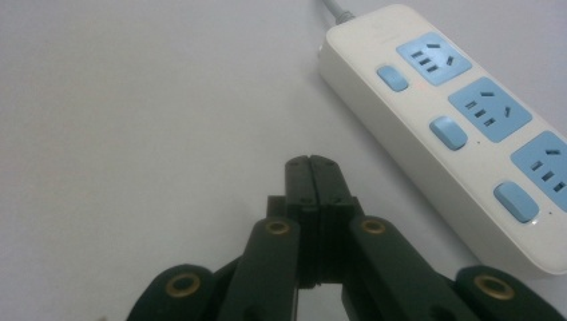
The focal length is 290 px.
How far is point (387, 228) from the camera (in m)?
0.07
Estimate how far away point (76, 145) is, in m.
0.16
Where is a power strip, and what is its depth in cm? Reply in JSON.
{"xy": [478, 150], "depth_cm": 14.2}
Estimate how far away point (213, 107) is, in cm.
17.9
